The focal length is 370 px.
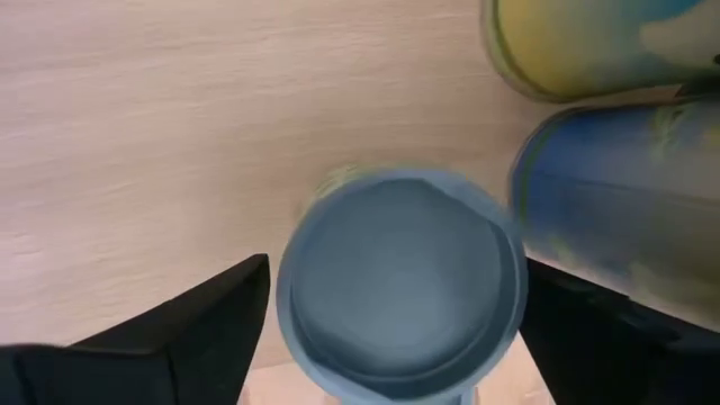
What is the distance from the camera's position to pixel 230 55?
13.2 cm

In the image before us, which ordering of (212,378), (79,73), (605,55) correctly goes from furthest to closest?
(79,73), (605,55), (212,378)

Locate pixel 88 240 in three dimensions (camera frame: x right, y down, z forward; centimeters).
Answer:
(-10.1, 1.3, 13.5)

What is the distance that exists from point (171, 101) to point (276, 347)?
4.08 inches

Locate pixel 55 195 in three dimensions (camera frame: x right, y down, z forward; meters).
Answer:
(-0.110, -0.004, 0.131)

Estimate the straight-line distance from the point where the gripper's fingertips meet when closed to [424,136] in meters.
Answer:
0.061

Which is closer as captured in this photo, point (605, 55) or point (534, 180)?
point (605, 55)

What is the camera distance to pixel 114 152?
0.132 metres

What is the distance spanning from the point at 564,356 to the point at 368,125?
0.099 metres

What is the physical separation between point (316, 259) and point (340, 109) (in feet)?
0.227

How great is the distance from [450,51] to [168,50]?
4.13 inches

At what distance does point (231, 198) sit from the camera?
140 millimetres

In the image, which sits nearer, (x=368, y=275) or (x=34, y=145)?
(x=368, y=275)

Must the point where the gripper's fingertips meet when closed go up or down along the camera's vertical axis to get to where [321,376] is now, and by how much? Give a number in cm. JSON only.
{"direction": "down", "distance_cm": 2.3}

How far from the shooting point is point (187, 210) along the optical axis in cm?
13.8

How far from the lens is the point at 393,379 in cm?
9.6

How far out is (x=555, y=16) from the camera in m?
0.104

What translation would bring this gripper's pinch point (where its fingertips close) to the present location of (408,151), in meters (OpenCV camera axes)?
(0.010, -0.040, 0.037)

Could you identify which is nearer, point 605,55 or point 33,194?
point 605,55

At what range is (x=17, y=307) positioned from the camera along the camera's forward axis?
135 millimetres

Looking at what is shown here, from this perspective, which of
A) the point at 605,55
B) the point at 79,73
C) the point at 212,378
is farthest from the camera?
the point at 79,73

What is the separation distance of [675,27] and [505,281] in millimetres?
66

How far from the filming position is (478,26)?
0.466 feet

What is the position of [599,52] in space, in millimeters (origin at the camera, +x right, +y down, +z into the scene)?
(64, -41, 96)

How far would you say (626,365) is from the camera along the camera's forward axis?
6.5 cm

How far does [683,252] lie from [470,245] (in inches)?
1.80

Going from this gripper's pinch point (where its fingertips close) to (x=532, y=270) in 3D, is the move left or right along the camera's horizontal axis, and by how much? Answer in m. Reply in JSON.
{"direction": "right", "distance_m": 0.035}
